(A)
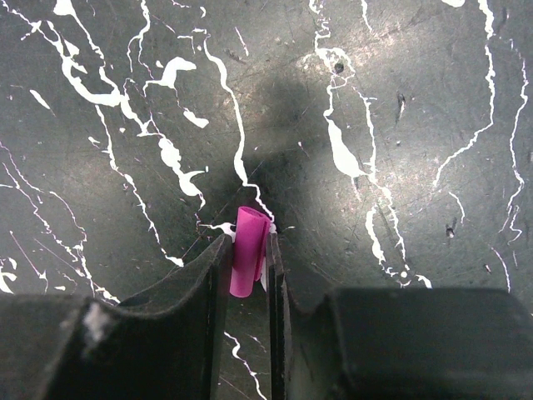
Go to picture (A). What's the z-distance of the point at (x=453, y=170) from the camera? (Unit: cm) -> 13.8 cm.
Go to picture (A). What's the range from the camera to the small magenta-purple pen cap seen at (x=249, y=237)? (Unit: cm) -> 14.5 cm.
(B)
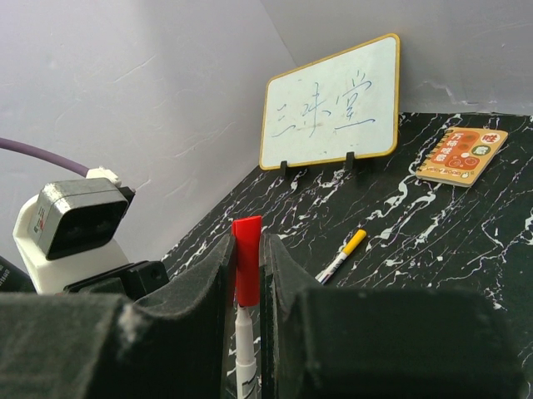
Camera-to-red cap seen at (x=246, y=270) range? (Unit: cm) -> 14.8 cm.
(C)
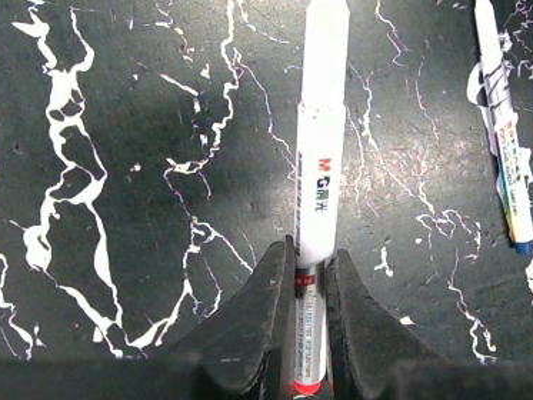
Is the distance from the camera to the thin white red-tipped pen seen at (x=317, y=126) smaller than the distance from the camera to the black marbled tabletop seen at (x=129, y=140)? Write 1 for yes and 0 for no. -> 1
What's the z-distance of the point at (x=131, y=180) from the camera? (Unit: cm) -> 25.4 cm.
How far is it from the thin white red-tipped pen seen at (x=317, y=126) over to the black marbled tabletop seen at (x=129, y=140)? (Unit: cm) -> 15.0 cm.
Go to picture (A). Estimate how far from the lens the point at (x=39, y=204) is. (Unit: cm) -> 15.5 cm.
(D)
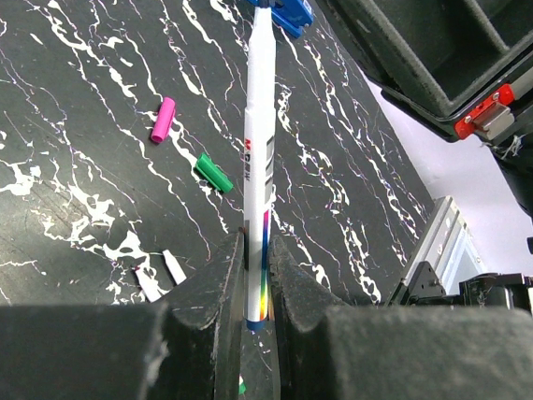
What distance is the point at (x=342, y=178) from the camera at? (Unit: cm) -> 48.1 cm.
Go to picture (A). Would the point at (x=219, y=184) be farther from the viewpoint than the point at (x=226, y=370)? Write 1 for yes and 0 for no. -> 0
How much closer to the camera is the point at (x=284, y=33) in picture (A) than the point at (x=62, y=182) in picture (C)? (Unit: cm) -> 12.6 cm.
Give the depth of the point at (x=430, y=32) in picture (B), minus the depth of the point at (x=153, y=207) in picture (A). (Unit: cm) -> 34.6 cm.
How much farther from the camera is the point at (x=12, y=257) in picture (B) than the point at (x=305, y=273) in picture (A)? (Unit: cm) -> 52.7 cm.
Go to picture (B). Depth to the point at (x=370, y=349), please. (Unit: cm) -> 3.0 cm.
